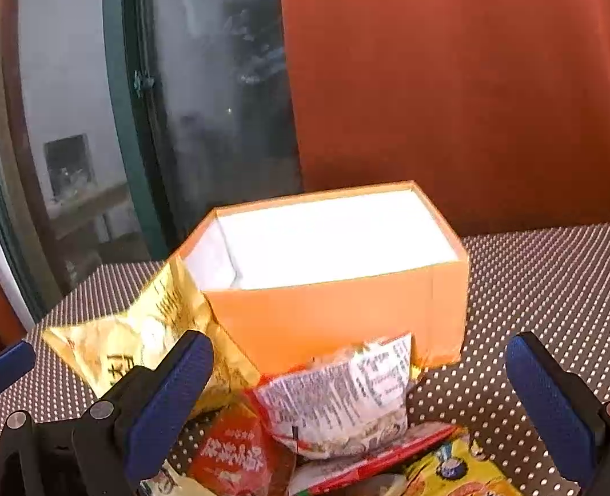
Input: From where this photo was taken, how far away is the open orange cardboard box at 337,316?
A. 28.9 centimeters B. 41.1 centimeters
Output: A
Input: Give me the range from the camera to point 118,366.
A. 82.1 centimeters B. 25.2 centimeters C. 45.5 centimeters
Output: B
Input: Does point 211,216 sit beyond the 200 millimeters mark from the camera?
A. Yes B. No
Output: A
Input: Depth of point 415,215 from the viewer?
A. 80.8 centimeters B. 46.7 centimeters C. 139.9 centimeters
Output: B
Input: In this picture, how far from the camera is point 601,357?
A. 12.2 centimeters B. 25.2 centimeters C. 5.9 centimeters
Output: B
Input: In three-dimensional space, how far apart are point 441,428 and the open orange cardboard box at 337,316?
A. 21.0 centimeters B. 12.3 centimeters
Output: B
